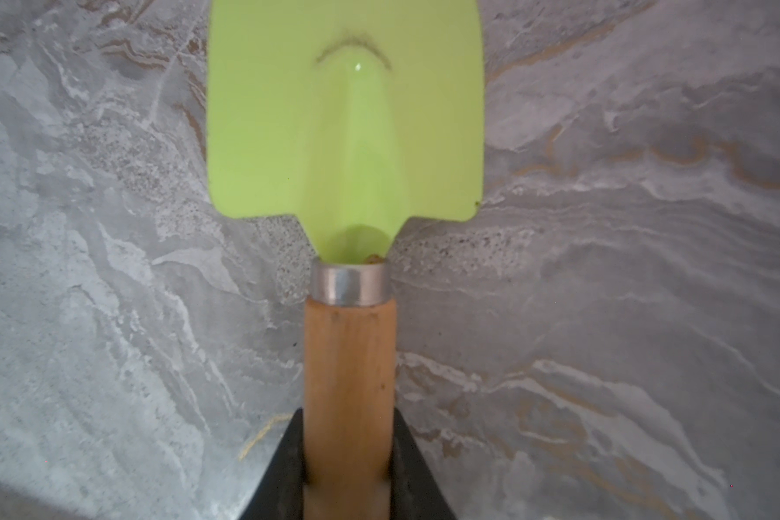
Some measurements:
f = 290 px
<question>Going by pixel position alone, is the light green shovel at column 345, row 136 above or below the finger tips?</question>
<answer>In the image, the light green shovel at column 345, row 136 is above the finger tips.</answer>
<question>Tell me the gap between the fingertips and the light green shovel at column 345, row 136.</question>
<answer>8.2 cm away.</answer>
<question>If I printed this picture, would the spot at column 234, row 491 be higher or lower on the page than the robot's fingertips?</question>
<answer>In the picture, the spot at column 234, row 491 appears lower than the robot's fingertips.</answer>
